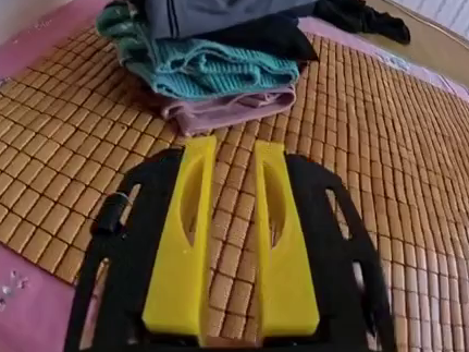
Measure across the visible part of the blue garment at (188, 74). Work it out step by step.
Real span ≈ 9.9 cm
Opposite edges: (180, 99), (201, 38)
Apparent span = √((201 - 180)² + (99 - 38)²) = 65 px
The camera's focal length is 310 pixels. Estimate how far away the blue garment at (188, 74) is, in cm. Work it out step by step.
Depth = focal length · real span / apparent span = 310 · 9.9 / 65 = 47.2 cm
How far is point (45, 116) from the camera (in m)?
0.48
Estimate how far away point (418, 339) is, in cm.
34.9
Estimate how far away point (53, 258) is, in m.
0.34
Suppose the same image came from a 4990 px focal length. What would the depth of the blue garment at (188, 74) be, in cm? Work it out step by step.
Depth = focal length · real span / apparent span = 4990 · 9.9 / 65 = 760.0 cm
